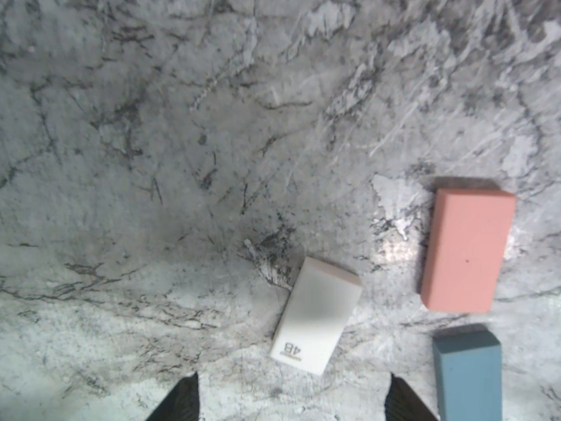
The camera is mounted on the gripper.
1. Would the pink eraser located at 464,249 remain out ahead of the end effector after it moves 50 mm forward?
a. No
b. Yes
a.
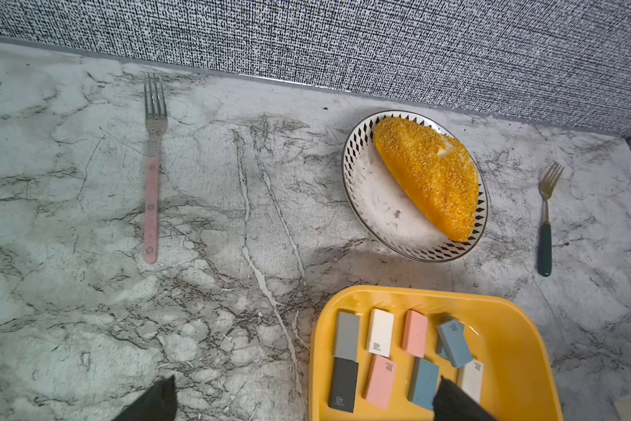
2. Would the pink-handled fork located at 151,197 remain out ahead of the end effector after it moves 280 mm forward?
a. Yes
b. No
b.
